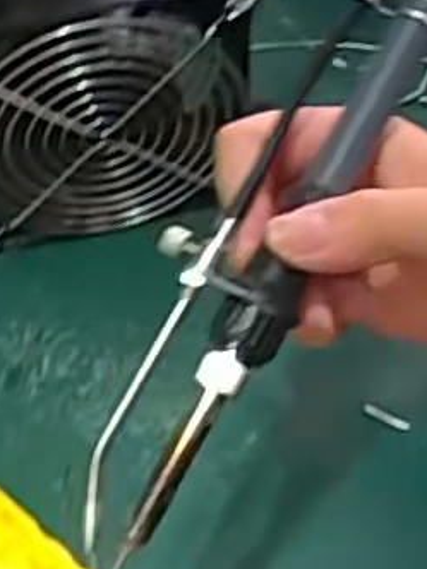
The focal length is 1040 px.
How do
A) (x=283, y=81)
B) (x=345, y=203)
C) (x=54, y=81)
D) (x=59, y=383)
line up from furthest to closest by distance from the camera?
(x=283, y=81), (x=59, y=383), (x=54, y=81), (x=345, y=203)

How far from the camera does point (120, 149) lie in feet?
1.37

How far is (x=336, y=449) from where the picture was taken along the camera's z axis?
0.40 metres

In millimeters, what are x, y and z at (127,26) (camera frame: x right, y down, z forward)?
(-31, -92, 370)

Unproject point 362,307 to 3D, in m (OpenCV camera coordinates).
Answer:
(0.044, 0.007, 0.310)

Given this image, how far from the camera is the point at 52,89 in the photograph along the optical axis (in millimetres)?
382

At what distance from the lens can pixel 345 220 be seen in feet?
0.91

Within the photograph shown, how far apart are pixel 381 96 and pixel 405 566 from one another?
17.5 centimetres

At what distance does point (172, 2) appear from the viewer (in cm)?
36.8

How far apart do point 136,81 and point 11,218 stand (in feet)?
0.28

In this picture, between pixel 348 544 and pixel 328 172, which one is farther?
pixel 348 544

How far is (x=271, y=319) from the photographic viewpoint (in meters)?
0.28

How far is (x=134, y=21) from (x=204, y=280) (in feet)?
0.42

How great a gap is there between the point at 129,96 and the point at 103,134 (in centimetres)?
2.0

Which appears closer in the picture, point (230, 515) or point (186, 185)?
point (230, 515)

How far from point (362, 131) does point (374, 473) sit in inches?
5.96

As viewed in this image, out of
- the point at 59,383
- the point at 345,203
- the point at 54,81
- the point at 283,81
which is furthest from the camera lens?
the point at 283,81

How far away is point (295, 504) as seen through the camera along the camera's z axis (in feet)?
1.29

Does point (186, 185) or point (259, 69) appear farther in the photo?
point (259, 69)

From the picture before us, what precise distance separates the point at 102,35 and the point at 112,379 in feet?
0.44

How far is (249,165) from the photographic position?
0.976ft

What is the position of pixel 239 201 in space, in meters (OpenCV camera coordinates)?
(0.007, -0.023, 0.292)

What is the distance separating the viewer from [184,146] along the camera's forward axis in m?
0.42
